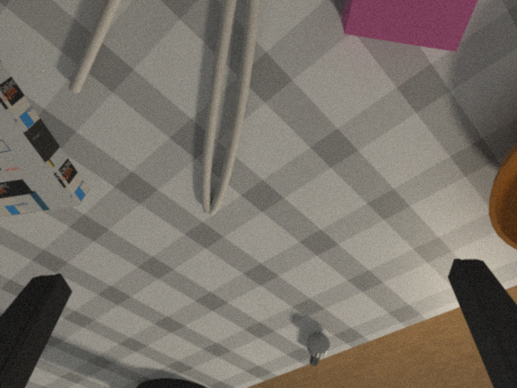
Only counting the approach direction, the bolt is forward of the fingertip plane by 9.5 centimetres.
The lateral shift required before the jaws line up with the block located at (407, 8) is 5.6 centimetres right.
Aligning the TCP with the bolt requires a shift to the right.
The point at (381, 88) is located 12.0 centimetres from the end effector's fingertips.
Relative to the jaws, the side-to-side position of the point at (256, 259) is 1.2 centimetres left.
